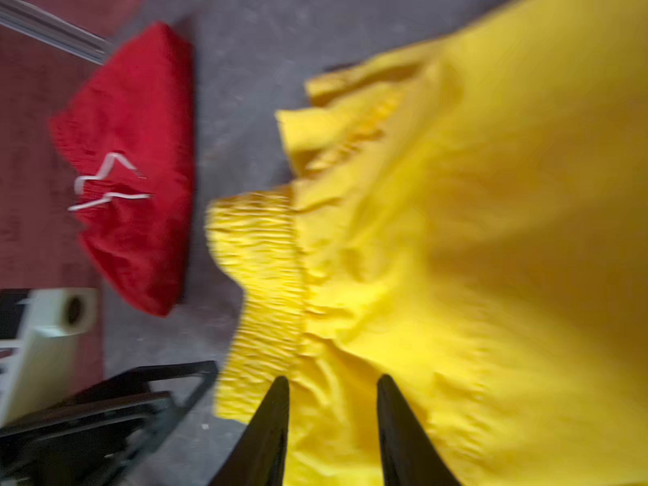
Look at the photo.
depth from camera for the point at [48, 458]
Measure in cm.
Roughly 14.2cm

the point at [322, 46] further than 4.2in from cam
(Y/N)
Y

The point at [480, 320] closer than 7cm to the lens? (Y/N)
N

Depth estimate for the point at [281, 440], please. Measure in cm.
Roughly 8.2cm

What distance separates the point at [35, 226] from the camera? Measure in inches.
Roughly 19.6in

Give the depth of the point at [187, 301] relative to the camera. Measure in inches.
Roughly 14.0in

